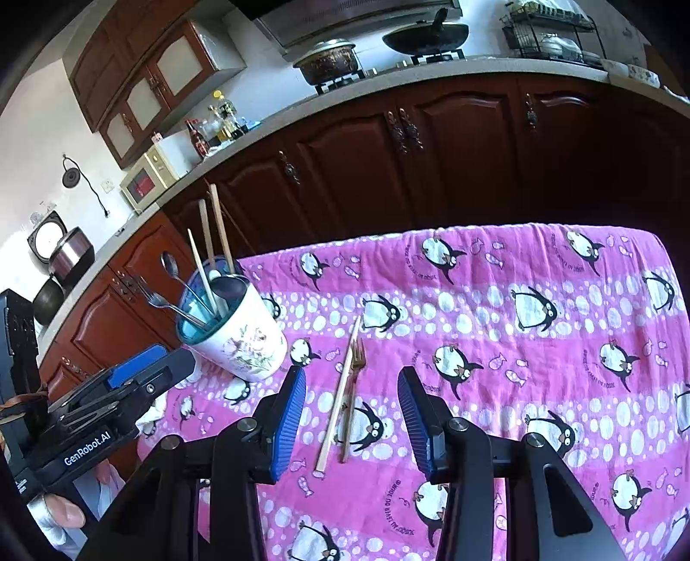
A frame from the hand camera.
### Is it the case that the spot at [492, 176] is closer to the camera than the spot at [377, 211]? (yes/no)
Yes.

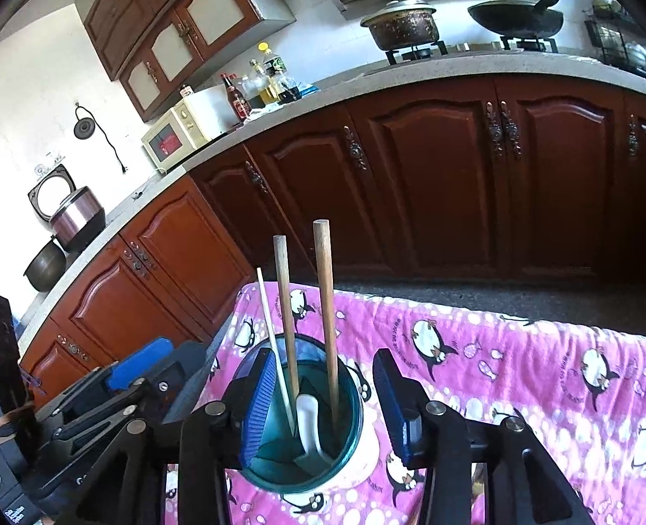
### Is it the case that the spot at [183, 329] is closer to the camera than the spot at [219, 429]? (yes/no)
No.

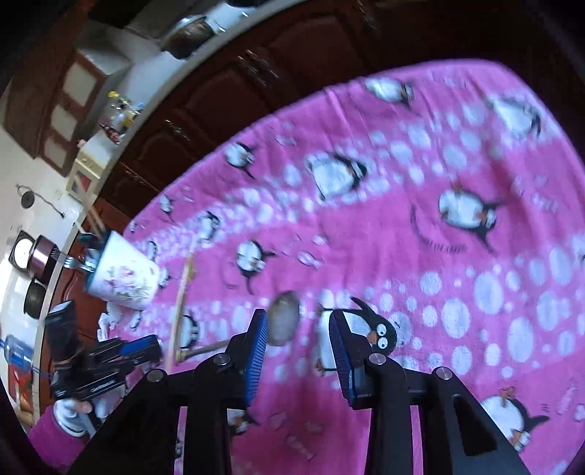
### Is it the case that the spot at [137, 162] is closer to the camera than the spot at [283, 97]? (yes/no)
No.

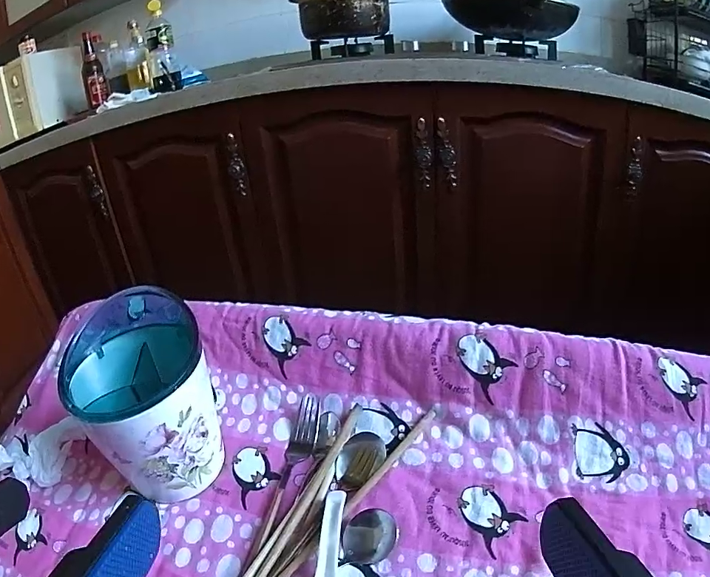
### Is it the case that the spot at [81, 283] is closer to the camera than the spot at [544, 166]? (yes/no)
No.

